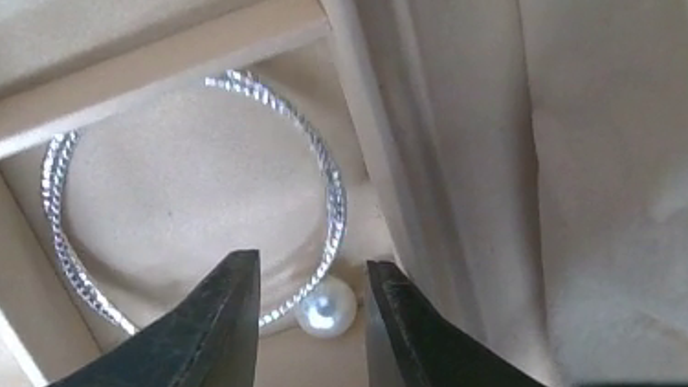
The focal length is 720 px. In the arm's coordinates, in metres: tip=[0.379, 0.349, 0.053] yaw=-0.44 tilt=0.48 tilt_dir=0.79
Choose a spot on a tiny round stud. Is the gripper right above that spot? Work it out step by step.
Tiny round stud: at (325, 314)
Where the gripper would land: (293, 221)
Offset right in the image ≈ 0.007 m
Offset up in the image ≈ -0.025 m
Image right, in the arm's axes = (cos(yaw), sin(yaw)) = (cos(-0.44), sin(-0.44)) = (0.905, -0.426)
Image up, in the arm's axes = (-sin(yaw), cos(yaw)) = (0.426, 0.905)
Move = offset right × image right + offset up × image up = 0.007 × (0.905, -0.426) + (-0.025) × (0.426, 0.905) = (-0.004, -0.026) m
Goal = tip + move = (0.379, 0.349) + (-0.004, -0.026) = (0.375, 0.323) m
Distance to move = √((-0.004)² + (-0.026)²) = 0.026 m
Lined up (within 0.02 m)? 0.026 ≥ 0.02, so no
